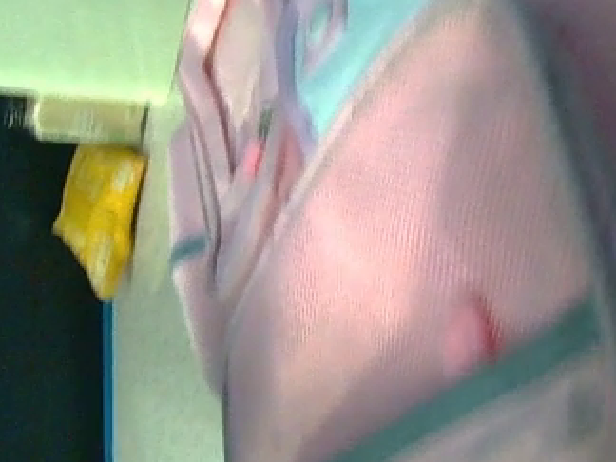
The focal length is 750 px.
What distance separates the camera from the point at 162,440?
2.059 feet

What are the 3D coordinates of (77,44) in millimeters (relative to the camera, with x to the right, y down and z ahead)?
(-160, -131, 563)

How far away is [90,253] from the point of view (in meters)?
0.688

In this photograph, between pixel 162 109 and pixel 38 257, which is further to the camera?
pixel 38 257

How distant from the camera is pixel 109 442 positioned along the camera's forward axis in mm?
798

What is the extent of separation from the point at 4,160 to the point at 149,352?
0.866ft

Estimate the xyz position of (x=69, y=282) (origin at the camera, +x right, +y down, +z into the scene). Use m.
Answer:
(-0.241, 0.054, 0.809)

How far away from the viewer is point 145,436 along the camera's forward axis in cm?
66.9

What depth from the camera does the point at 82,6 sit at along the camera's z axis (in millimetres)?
550

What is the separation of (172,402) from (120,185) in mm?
188

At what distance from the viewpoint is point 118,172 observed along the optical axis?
2.160ft

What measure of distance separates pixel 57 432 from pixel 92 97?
366mm

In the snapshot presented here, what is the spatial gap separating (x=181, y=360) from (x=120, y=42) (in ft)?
0.785

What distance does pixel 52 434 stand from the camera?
0.799 m

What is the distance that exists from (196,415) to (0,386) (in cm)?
30.8

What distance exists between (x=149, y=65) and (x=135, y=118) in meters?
0.075

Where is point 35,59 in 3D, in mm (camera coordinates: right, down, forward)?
(-186, -118, 557)

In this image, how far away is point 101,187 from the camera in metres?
0.667

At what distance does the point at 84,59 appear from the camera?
0.570 m
